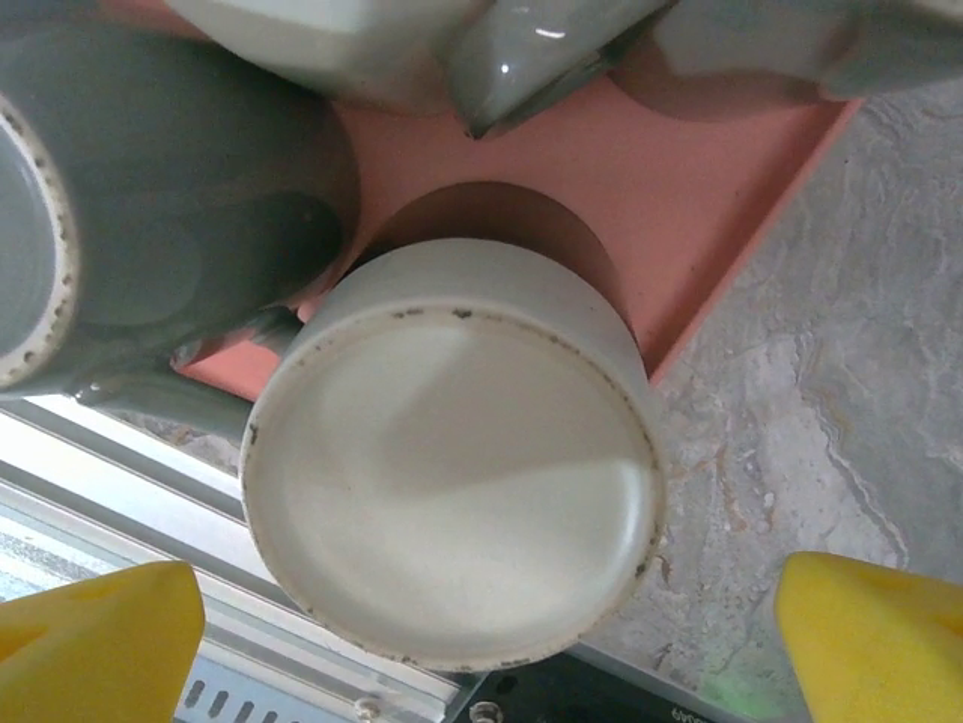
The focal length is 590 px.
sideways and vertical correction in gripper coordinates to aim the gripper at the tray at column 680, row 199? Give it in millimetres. 57 mm to the right, then 42 mm up
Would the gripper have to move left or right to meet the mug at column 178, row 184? left
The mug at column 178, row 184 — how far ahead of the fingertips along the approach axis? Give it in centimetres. 3.3 cm
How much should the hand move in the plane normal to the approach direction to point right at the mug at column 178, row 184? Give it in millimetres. 53 mm to the left, then 57 mm up
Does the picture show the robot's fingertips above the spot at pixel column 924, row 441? no
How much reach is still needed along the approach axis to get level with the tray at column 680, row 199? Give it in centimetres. 10.5 cm
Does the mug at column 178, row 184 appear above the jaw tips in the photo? yes
